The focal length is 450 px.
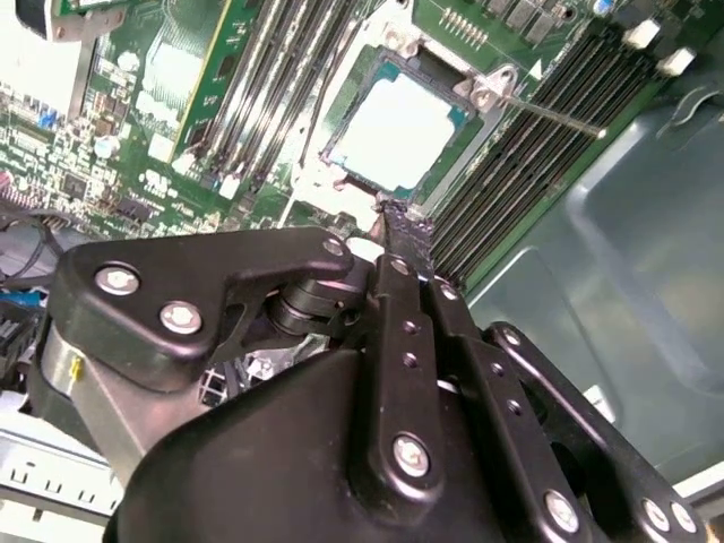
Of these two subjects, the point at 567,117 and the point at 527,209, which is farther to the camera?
the point at 527,209

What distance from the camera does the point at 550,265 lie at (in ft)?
0.715

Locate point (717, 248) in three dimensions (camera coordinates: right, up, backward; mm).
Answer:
(119, 7, -148)

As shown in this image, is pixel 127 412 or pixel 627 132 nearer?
pixel 127 412

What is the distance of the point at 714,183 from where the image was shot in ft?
0.527

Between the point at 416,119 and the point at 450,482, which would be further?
the point at 416,119

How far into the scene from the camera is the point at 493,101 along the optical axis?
7.90 inches

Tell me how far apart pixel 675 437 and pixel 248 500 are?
134mm

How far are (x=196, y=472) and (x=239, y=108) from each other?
0.186 metres

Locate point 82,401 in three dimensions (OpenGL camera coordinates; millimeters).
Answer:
(-44, -21, -71)

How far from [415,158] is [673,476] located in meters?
0.155

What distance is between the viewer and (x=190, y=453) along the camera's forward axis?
5.5cm

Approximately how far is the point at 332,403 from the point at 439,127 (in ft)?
0.533

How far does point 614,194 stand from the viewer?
20.4 centimetres

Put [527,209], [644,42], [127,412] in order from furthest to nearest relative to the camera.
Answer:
[527,209] > [644,42] > [127,412]

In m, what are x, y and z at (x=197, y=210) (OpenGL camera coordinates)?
(-0.089, 0.032, -0.244)

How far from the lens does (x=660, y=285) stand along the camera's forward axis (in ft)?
0.527

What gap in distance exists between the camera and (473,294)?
0.264m

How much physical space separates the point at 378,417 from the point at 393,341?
0.074 feet

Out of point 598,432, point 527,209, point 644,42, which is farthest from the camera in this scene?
point 527,209

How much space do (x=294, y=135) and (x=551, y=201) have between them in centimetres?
13.5

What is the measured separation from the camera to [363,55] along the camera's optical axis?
7.66 inches

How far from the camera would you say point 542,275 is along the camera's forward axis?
0.721ft
